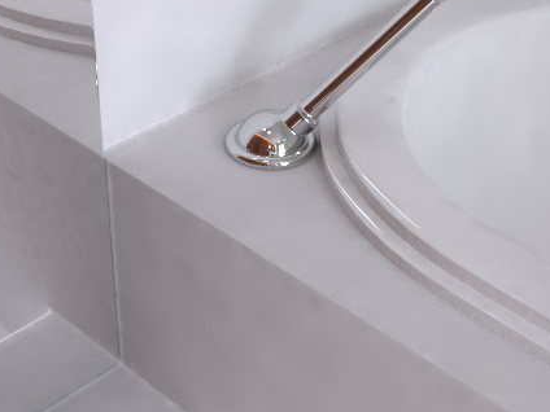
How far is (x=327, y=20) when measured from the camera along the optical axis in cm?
159

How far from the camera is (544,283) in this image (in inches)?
44.7

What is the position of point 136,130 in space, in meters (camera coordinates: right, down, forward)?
(-0.17, -0.09, 1.41)

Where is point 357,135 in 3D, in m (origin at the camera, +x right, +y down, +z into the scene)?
(0.10, -0.08, 1.35)

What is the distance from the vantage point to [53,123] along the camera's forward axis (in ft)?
4.18

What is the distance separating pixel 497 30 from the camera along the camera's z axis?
1.63 metres

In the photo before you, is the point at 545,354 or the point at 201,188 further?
the point at 201,188

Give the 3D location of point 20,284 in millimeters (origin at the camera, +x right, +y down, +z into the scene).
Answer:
(-294, 90, 1345)

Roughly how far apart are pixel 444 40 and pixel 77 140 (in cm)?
54

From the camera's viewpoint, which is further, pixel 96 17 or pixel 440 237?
pixel 96 17

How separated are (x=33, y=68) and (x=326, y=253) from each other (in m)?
0.37

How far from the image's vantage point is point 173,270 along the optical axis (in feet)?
4.45

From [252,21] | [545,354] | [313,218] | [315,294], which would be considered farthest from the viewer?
[252,21]

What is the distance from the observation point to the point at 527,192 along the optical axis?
174 centimetres

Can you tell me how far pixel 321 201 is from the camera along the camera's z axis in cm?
130

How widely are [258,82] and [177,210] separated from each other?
292 mm

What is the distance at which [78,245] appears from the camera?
54.7 inches

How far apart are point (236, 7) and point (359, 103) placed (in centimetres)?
20

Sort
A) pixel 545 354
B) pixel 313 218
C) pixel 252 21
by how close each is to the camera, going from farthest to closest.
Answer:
pixel 252 21, pixel 313 218, pixel 545 354

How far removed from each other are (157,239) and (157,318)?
13 cm

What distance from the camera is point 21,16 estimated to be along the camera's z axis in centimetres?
118

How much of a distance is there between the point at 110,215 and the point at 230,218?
20 centimetres

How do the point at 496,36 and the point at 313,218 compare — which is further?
the point at 496,36
